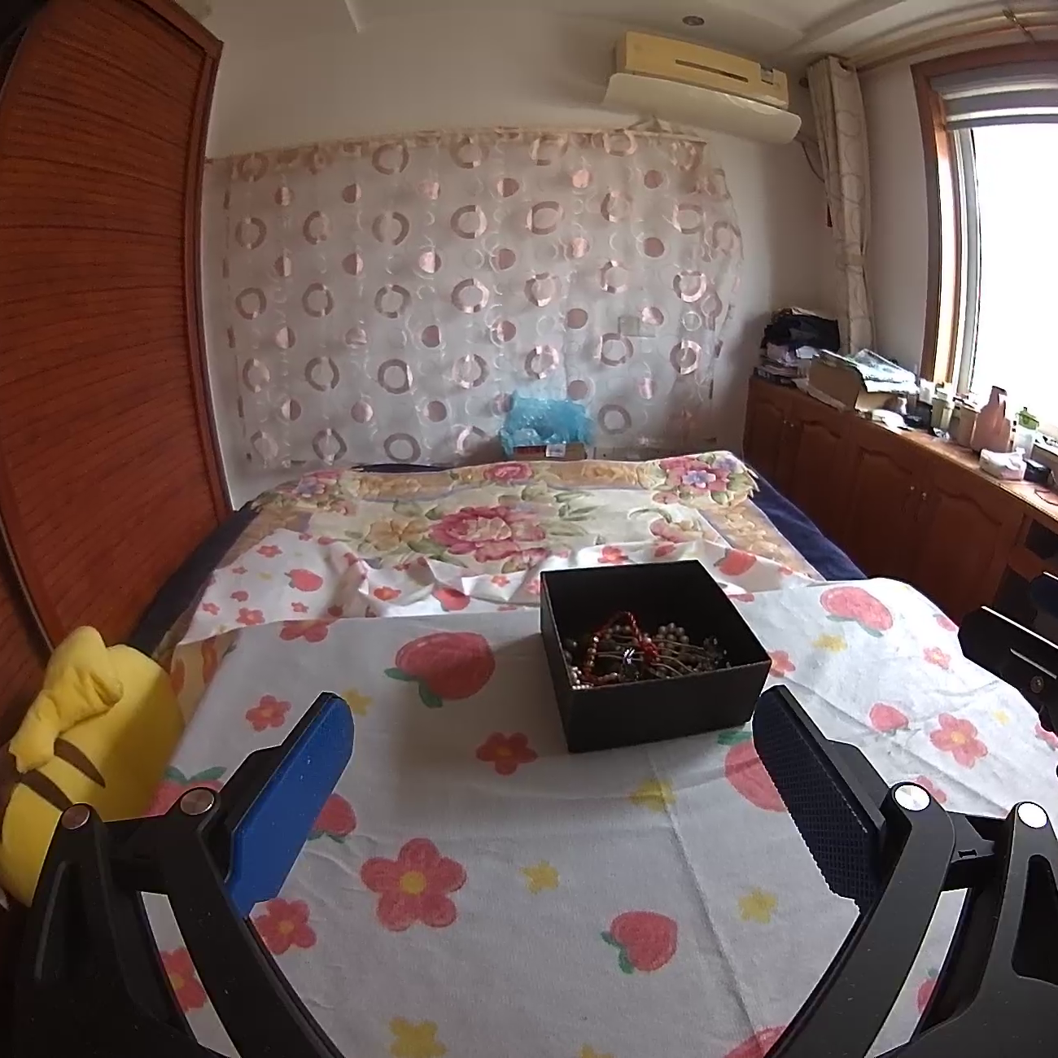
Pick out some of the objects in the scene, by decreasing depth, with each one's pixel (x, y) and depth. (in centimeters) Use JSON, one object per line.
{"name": "blue plastic bag", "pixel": [530, 421], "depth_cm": 206.9}
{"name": "black bag", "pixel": [792, 328], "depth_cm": 183.7}
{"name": "beige curtain", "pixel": [375, 300], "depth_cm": 174.6}
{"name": "cardboard box", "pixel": [841, 382], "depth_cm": 154.1}
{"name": "wooden cabinet", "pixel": [881, 504], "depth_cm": 141.6}
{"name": "wooden cabinet", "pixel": [967, 528], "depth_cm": 106.0}
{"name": "floral blanket", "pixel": [322, 548], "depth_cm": 100.8}
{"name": "black square box", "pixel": [575, 602], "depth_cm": 37.4}

